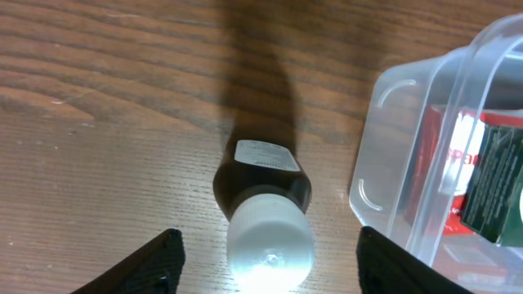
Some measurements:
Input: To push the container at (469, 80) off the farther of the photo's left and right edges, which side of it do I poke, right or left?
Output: Right
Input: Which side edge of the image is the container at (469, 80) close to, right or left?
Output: Right
